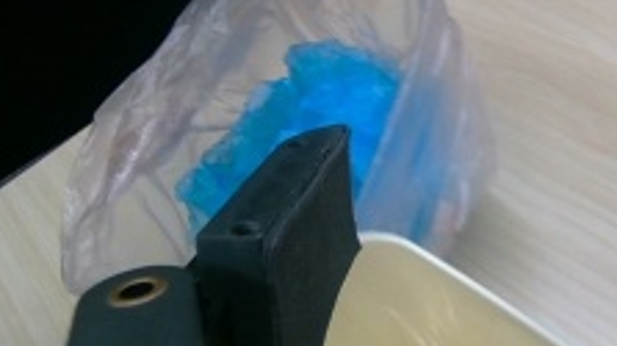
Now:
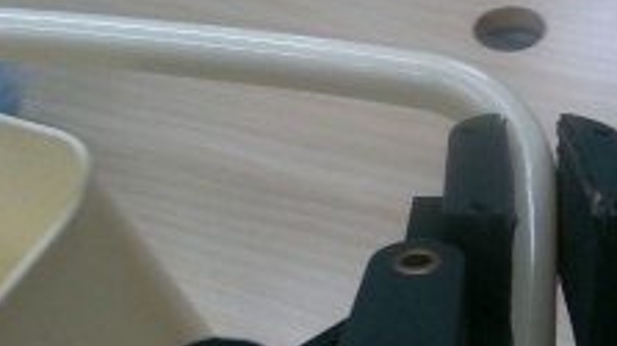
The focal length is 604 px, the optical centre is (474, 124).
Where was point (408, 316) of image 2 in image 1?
on the gripper
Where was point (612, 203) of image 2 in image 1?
on the gripper
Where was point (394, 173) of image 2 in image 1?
out of view
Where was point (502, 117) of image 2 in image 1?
moved
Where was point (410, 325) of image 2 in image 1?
on the gripper
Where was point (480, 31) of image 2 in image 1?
out of view
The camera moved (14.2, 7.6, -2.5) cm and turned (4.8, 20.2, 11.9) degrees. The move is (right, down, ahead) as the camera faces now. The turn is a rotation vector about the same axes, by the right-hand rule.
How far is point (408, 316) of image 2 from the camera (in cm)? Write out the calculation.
Same point in image 1: it moves with the camera, so can't triangulate
Depth ≈ 6.0 cm
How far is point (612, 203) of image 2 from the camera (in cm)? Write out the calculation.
Same point in image 1: it moves with the camera, so can't triangulate
Depth ≈ 7.6 cm
